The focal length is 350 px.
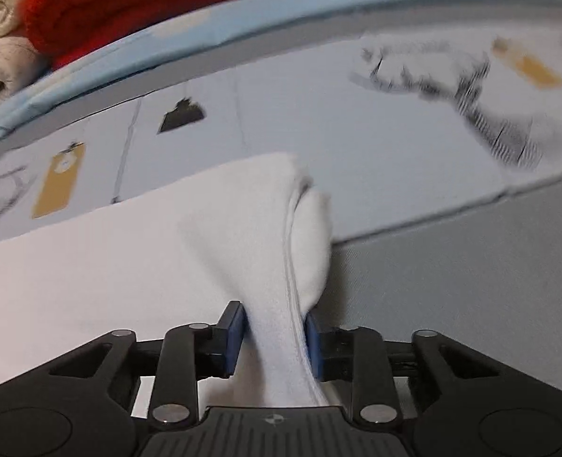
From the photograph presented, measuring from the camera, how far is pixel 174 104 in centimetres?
42.9

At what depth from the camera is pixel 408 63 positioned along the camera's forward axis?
15.25 inches

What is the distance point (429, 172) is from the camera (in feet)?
0.910

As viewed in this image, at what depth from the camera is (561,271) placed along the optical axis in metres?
0.197

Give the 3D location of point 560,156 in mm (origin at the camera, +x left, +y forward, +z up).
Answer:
(-273, 259, 70)

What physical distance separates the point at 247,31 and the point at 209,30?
7.5 cm

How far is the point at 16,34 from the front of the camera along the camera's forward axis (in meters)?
0.585

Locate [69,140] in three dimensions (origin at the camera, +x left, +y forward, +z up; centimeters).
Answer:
(31.0, 44.1, 13.0)

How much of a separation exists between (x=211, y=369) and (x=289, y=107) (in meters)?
0.326

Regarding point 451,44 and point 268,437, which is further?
point 451,44

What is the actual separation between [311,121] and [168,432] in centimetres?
33.2

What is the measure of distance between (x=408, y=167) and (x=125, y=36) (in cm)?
69.3

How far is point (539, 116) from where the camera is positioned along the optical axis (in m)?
0.297

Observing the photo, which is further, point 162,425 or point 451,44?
point 451,44

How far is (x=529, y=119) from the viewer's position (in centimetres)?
29.5

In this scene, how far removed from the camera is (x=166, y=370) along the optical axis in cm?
7.3

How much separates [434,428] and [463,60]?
1.527 feet

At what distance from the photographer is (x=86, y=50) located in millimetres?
641

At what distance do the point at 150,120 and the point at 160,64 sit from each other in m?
0.187

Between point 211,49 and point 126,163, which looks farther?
point 211,49

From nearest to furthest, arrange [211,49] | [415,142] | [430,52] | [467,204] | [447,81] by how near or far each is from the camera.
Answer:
[467,204] < [415,142] < [447,81] < [430,52] < [211,49]

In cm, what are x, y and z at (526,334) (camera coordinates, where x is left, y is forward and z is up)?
(-15.8, 18.0, -6.7)

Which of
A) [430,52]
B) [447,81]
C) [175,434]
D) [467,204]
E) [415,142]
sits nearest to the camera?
[175,434]
